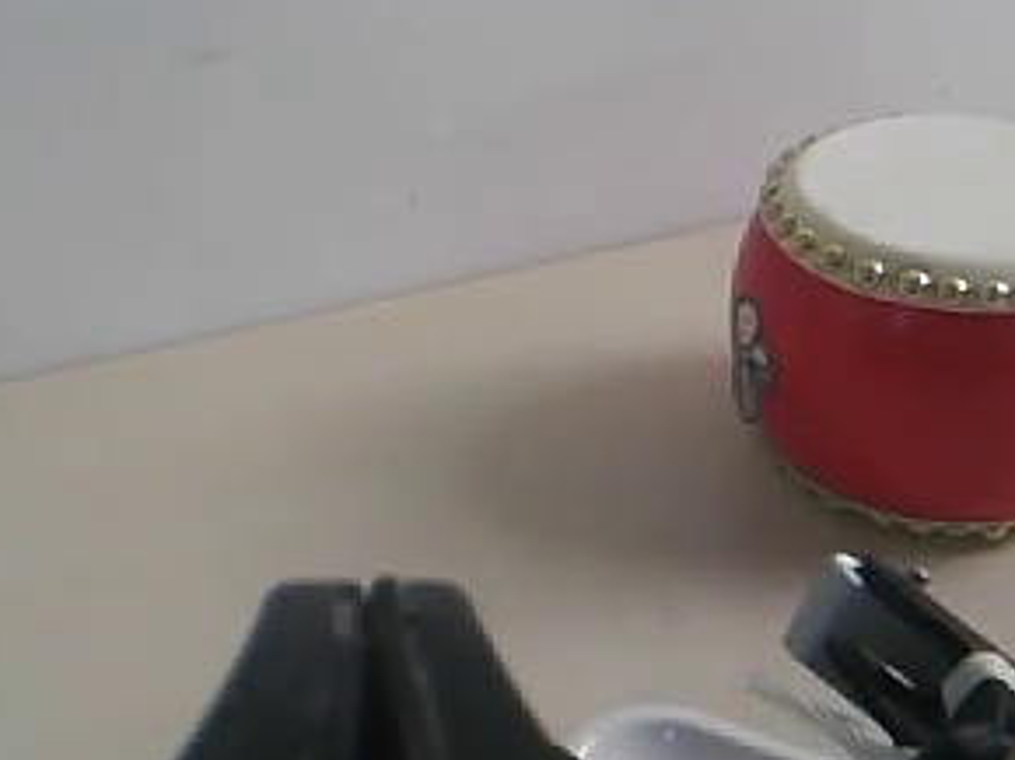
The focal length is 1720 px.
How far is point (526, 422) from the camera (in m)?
0.654
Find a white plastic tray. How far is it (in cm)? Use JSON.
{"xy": [670, 754], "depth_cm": 49.8}
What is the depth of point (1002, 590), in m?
0.557
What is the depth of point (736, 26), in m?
0.724
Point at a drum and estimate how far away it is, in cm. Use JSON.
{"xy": [950, 274], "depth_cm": 53.4}
